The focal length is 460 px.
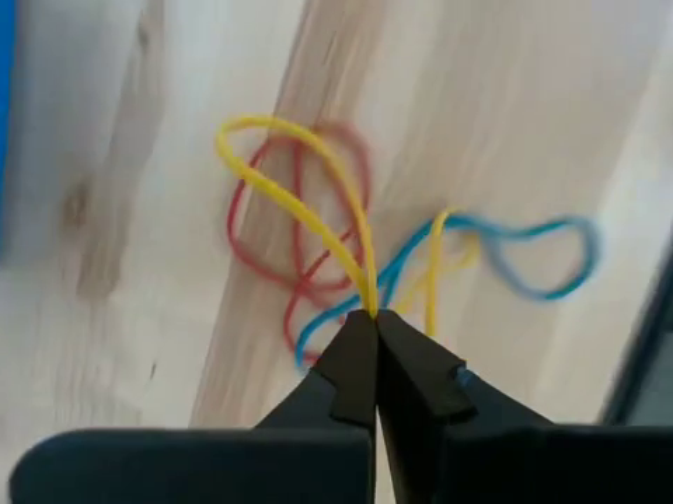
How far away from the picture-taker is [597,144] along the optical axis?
0.191 metres

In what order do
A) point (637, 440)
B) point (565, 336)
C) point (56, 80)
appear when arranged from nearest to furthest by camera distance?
point (637, 440) → point (56, 80) → point (565, 336)

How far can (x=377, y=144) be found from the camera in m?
0.167

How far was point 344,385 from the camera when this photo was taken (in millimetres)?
67

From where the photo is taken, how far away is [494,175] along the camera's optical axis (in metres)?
0.181

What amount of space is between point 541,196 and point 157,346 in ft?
0.528

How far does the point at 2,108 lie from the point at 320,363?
121 millimetres

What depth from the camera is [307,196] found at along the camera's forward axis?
0.535 ft

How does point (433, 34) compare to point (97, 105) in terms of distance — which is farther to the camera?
point (433, 34)

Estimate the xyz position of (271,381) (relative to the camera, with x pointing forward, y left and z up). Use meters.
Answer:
(0.173, 0.025, -0.050)

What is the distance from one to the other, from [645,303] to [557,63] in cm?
11.8

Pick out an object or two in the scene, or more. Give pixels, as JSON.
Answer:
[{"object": "yellow rubber band", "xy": [295, 189]}]

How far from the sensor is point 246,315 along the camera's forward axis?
6.51 inches

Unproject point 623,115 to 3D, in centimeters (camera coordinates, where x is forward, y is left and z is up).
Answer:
(19.1, -12.0, 5.7)

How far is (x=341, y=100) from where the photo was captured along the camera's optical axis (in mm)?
160

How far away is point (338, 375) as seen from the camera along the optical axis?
0.070 m

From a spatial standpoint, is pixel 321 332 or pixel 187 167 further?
pixel 321 332

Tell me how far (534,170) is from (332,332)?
0.342ft
